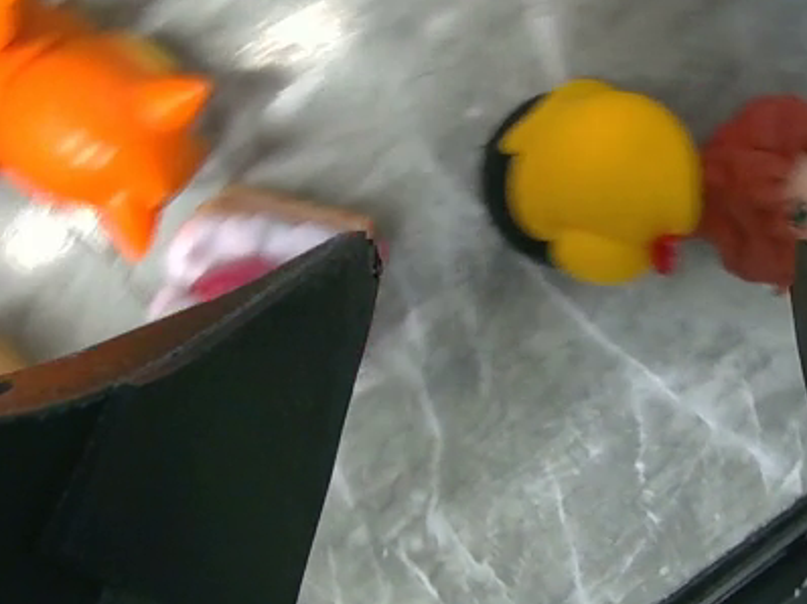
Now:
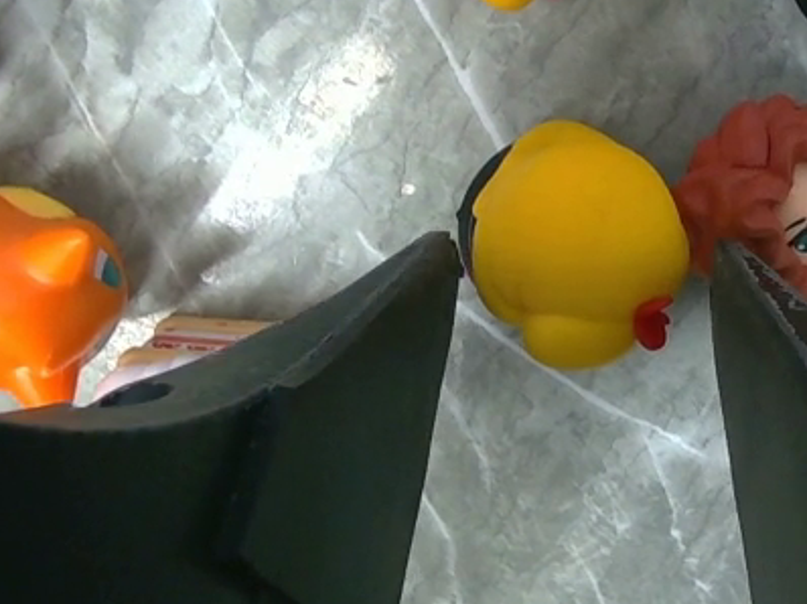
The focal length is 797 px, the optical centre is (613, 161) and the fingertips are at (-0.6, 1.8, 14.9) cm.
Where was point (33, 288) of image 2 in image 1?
[144, 127]
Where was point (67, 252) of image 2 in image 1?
[178, 102]
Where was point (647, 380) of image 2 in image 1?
[644, 322]
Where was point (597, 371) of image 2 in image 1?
[602, 303]
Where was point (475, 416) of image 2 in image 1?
[487, 328]
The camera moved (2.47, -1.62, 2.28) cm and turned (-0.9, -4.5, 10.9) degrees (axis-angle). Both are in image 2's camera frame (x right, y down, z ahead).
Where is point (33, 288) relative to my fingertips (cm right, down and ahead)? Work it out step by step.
Same point in image 1: (144, 127)
Lens distortion: small
Corrected for the turn = (144, 127) rotated by (0.9, 4.5, -10.9) degrees = (225, 196)
Parallax in x = 225 - 33 = 192 px
Pixels from centre = 225 - 613 = -388 px
Depth = (focal length × move right - pixels from centre × move ahead) / parallax = (797 × 2.47 - (-388) × 2.28) / 192 = (1968.59 - (-884.64)) / 192 = 2853.23 / 192 = 14.9 cm
Right of the camera ≈ -11.0 cm
Down from the camera ≈ 2.4 cm
From the fingertips = (right, down, depth) - fingertips = (-11.0, 2.4, 14.9) - (-0.6, 1.8, 14.9) = (-10.4, 0.6, 0.0) cm
Is that point where the fingertips would close? no
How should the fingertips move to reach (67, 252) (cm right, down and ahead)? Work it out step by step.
Same point in image 1: (178, 102)
Lens distortion: small
Corrected for the turn = (178, 102) rotated by (0.9, 4.5, -10.9) degrees = (251, 166)
Parallax in x = 251 - 67 = 184 px
Pixels from centre = 251 - 613 = -362 px
Depth = (focal length × move right - pixels from centre × move ahead) / parallax = (797 × 2.47 - (-362) × 2.28) / 184 = (1968.59 - (-825.36)) / 184 = 2793.95 / 184 = 15.2 cm
Right of the camera ≈ -10.6 cm
Down from the camera ≈ 1.8 cm
From the fingertips = (right, down, depth) - fingertips = (-10.6, 1.8, 15.2) - (-0.6, 1.8, 14.9) = (-10.0, 0.0, 0.3) cm
Is that point where the fingertips would close? no
